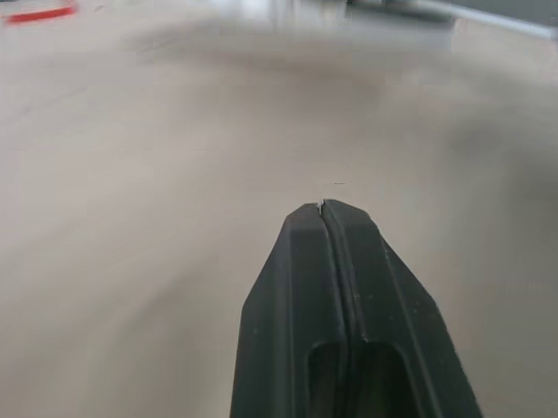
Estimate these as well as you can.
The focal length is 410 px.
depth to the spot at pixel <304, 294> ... 62 millimetres.
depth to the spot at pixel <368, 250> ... 69 millimetres.
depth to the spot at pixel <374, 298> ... 62 millimetres.
